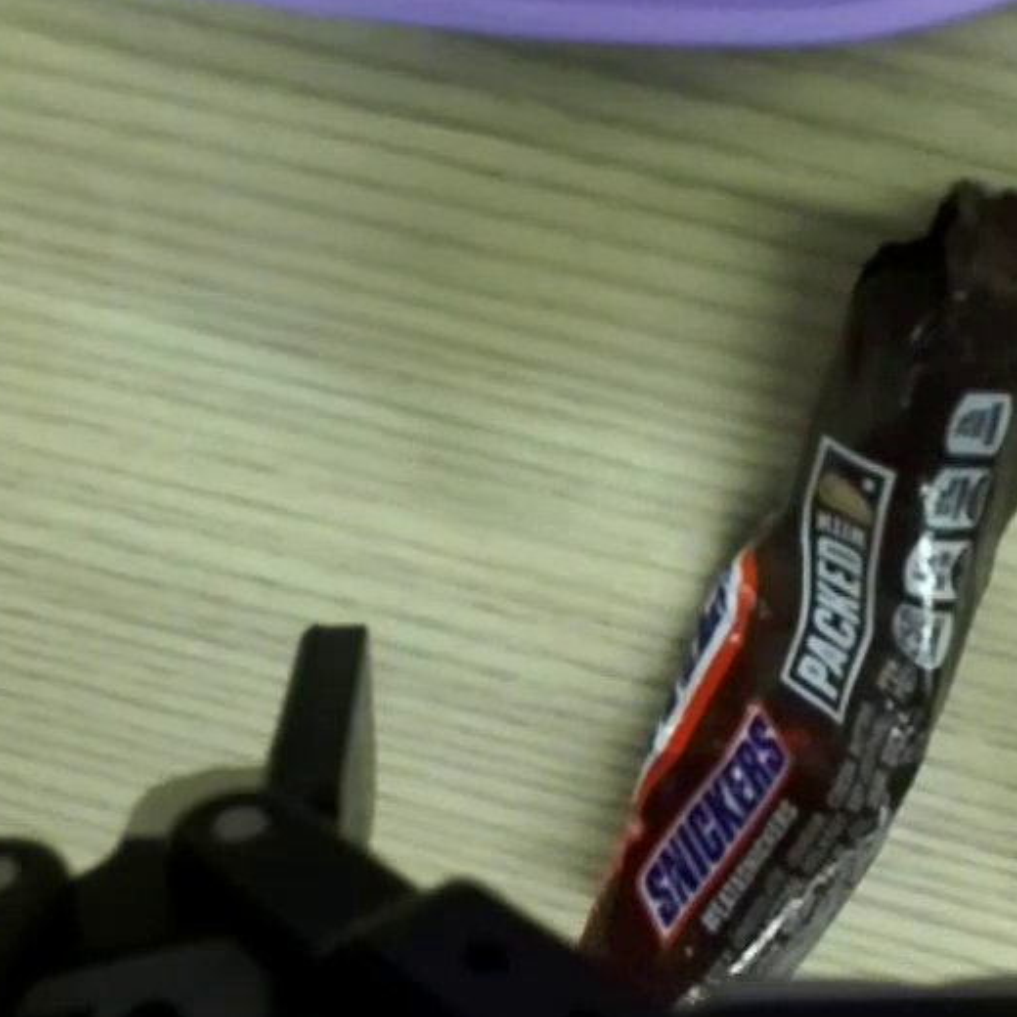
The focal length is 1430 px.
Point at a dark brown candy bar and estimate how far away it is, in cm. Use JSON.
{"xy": [843, 599], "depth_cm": 17.0}
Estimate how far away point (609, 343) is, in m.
0.185
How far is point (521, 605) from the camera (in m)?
0.200
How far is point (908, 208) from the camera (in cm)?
17.7
